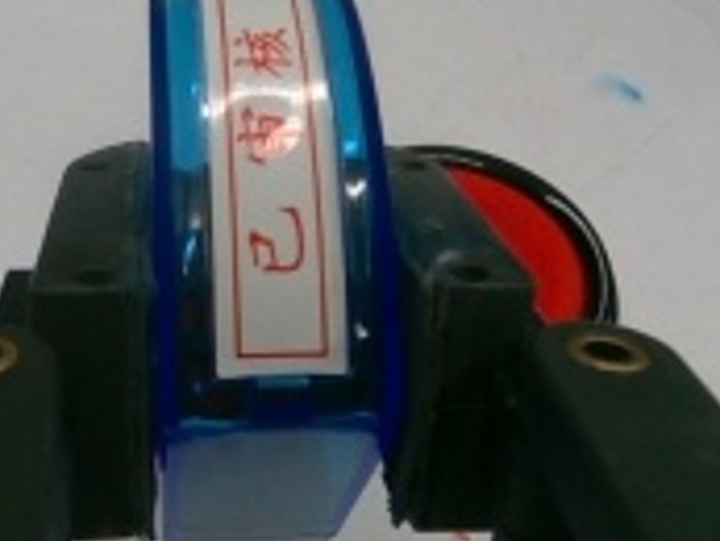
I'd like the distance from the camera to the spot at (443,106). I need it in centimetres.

24.4 centimetres

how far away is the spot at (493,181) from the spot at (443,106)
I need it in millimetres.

39 millimetres

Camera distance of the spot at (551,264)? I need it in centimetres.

20.3 centimetres

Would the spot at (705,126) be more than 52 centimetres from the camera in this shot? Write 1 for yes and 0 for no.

0

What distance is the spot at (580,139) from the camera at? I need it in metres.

0.246 metres

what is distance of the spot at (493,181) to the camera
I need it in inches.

8.4 inches

